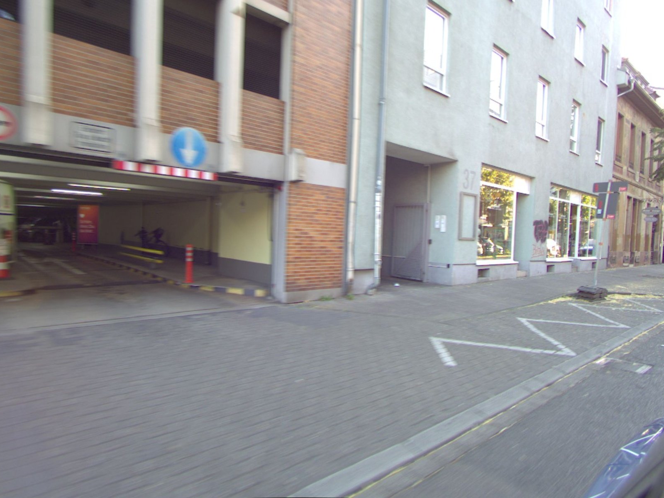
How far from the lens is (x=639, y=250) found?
2489 cm

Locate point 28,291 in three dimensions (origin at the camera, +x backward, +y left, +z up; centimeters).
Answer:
(-674, 521, -71)

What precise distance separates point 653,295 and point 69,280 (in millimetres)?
15050

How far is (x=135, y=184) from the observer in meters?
10.4

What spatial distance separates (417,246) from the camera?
11588 mm

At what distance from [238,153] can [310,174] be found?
1.69 m

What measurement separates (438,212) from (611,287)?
553 cm

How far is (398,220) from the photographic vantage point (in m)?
12.3

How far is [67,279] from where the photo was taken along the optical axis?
8750mm

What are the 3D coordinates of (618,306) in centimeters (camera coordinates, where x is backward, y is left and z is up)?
(-995, -654, -127)

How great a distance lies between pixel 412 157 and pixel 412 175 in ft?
3.74

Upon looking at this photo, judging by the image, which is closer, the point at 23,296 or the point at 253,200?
the point at 23,296

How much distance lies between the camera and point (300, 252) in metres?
7.56

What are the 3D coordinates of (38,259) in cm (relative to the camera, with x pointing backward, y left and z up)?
(-1279, 957, -34)

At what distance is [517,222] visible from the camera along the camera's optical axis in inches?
548

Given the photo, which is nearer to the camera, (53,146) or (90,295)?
(53,146)

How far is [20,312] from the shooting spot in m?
5.34

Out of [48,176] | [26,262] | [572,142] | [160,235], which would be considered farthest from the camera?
[572,142]

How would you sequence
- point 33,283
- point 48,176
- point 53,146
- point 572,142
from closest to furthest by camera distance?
point 53,146, point 33,283, point 48,176, point 572,142

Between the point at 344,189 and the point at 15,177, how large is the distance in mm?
7305

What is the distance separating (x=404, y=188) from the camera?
12191mm

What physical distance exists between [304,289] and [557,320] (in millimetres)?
4674

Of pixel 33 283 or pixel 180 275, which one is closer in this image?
pixel 33 283
